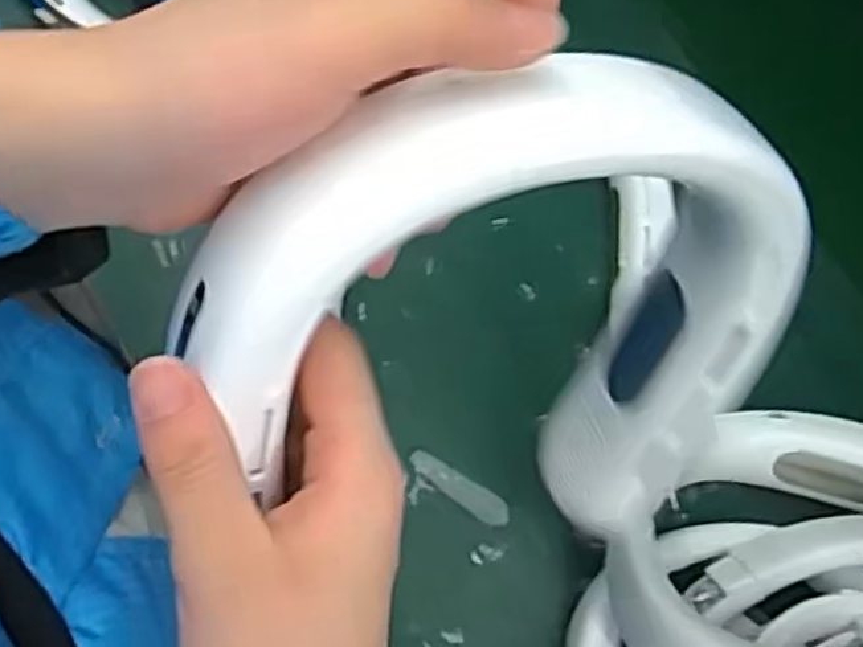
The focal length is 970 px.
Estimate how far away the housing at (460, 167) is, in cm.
28.8
